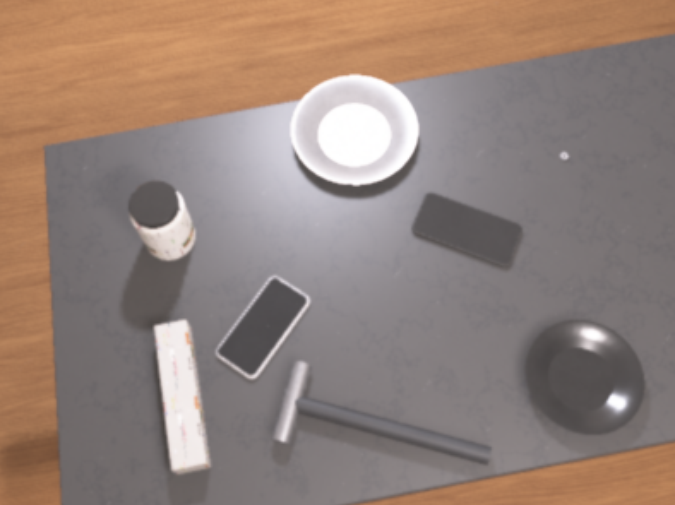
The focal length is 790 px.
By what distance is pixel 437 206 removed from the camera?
3.945ft

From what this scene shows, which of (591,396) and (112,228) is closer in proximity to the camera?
(591,396)

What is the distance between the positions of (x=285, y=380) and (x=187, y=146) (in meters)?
0.42

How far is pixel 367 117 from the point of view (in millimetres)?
1270

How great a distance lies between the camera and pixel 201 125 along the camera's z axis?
1.27m

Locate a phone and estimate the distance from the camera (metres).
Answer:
(262, 327), 1.130 metres

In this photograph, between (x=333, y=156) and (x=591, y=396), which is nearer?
(x=591, y=396)

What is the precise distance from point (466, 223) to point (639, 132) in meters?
0.33

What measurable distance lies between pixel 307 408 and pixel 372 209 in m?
0.33

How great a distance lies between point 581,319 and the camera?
1140mm

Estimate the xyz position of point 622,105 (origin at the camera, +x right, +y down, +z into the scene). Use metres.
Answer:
(0.458, -0.238, 1.279)

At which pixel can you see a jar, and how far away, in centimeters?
(161, 219), 107.1 centimeters

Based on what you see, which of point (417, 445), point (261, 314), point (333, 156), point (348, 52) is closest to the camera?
point (417, 445)

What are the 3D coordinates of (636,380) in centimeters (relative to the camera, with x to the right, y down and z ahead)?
(40.5, 17.4, 108.7)

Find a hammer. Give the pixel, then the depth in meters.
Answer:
(364, 421), 1.060 meters

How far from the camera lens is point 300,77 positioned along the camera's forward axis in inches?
82.29

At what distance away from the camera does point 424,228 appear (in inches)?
46.79

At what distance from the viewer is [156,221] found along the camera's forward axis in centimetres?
107.0

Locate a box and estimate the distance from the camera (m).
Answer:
[182,398], 1.061 m

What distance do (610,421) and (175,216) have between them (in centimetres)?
65.0

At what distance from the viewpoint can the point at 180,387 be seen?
1.07 m
